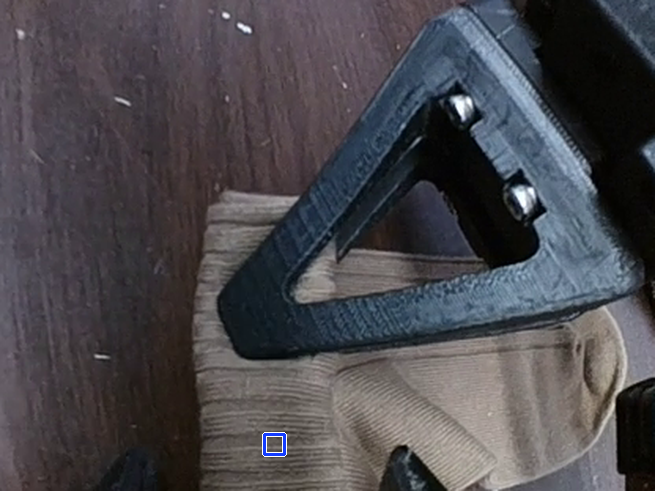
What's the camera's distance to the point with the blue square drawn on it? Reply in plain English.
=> From where the picture was taken, the point with the blue square drawn on it is about 3.9 inches away.
